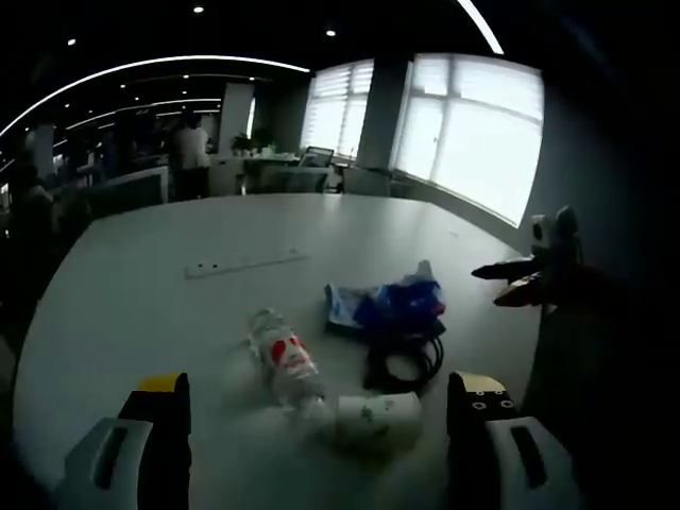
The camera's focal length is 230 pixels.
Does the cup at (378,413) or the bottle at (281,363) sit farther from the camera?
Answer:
bottle
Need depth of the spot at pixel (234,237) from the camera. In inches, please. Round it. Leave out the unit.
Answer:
23
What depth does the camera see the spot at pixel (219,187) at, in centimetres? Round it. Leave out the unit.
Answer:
263
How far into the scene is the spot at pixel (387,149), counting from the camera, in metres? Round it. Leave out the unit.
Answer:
2.58
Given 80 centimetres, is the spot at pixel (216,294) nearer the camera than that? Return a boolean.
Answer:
true
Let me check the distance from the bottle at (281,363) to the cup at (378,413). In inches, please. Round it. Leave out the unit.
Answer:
5
